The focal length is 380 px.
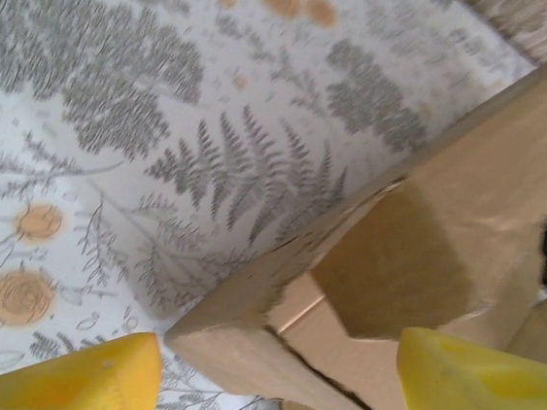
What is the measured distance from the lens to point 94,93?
0.227m

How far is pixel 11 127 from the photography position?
202 millimetres

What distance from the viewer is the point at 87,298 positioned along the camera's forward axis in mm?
204

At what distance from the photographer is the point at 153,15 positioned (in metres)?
0.255

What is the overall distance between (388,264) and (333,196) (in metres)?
0.181

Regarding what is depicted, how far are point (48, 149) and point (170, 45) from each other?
10.7 cm

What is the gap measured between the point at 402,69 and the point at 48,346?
36.8cm

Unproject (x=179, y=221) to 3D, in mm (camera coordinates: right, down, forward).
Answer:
(-59, 10, 237)

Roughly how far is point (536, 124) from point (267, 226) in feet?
0.546

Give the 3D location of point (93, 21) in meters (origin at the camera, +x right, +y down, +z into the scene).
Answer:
(-0.112, -0.114, 0.235)

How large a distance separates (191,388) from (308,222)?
136 mm

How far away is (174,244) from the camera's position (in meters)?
0.233

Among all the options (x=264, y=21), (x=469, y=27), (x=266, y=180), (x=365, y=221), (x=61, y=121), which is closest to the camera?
(x=365, y=221)

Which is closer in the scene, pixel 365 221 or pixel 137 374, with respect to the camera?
pixel 137 374

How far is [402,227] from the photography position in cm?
11.5

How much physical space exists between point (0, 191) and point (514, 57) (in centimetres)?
57.5

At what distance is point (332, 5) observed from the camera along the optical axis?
1.124 feet

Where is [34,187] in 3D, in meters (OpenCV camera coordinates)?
(-0.129, -0.010, 0.202)

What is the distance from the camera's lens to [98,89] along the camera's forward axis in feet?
0.749

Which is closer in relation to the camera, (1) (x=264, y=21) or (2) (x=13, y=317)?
(2) (x=13, y=317)

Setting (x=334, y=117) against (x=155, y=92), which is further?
(x=334, y=117)

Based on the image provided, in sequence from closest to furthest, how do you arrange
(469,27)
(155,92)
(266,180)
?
1. (155,92)
2. (266,180)
3. (469,27)

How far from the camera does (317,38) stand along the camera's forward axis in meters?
0.325
